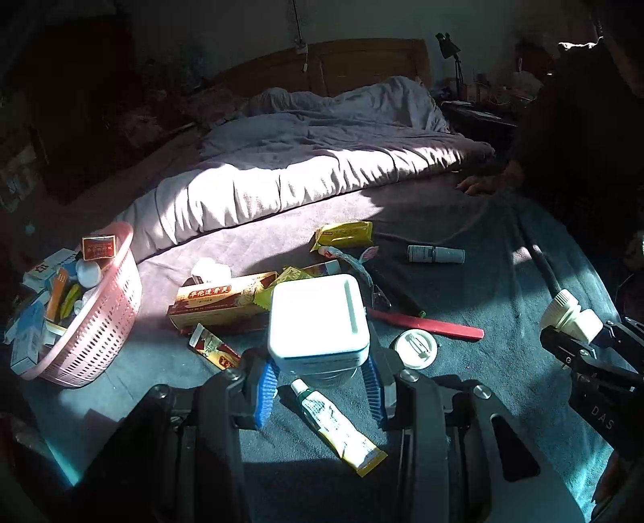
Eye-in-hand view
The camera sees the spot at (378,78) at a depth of 114.5 cm.
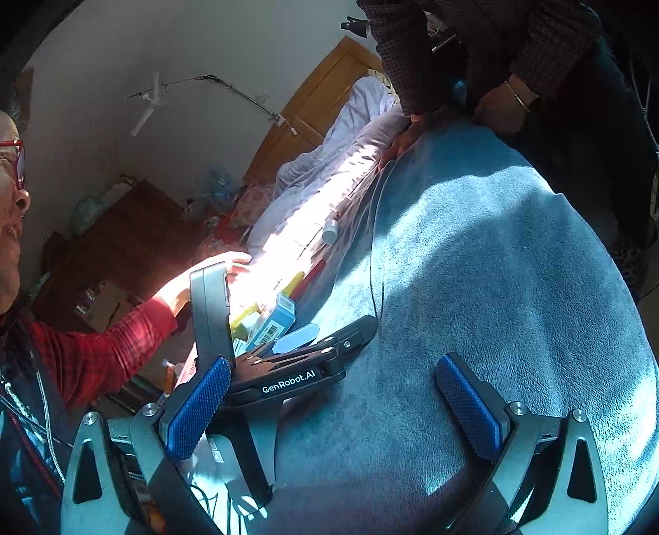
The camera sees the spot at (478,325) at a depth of 13.2 cm.
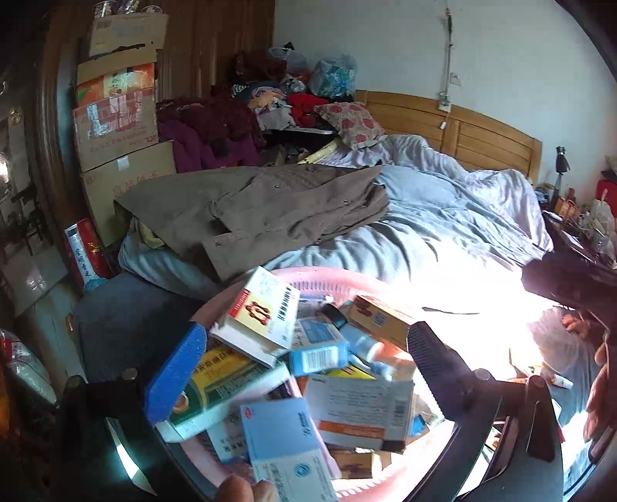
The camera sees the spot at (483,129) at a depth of 102.8 cm.
